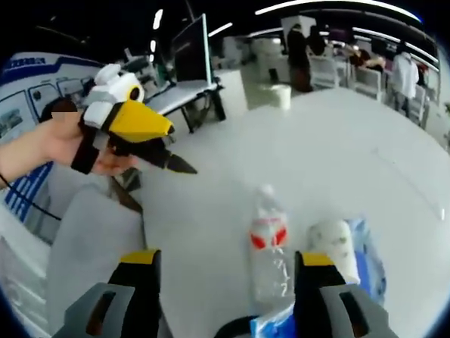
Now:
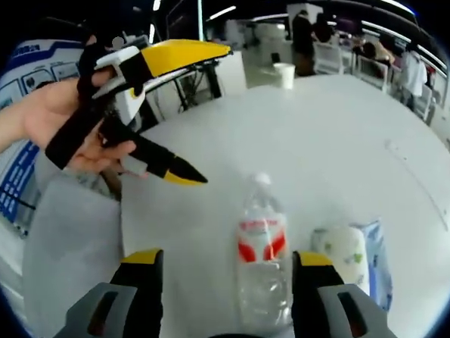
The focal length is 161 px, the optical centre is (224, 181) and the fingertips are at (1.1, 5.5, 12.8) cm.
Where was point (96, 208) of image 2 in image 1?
[120, 219]
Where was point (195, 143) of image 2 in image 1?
[205, 161]
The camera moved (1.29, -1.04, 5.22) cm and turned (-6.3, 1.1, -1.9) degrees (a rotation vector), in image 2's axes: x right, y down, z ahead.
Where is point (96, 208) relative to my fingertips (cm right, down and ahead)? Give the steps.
Match in image 1: (120, 219)
Lens distortion: too large to triangulate
Depth: about 22.5 cm
Right of the camera: about -23.9 cm
Down from the camera: about 5.0 cm
From the fingertips = (right, down, depth) - fingertips = (-23.9, 5.0, 22.5) - (1.1, 5.5, 12.8) = (-25.0, -0.5, 9.7) cm
Between the fingers? no
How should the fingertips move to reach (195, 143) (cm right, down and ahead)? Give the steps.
Match in image 1: (205, 161)
Lens distortion: small
Without the rotation = (205, 161) rotated by (6.3, -1.1, 1.9) degrees = (202, 142)
Parallax in x = 202 - 195 = 7 px, too small to triangulate
Depth: about 33.8 cm
Right of the camera: about -6.4 cm
Down from the camera: about -8.3 cm
From the fingertips = (right, down, depth) - fingertips = (-6.4, -8.3, 33.8) - (1.1, 5.5, 12.8) = (-7.5, -13.8, 21.0) cm
Between the fingers? no
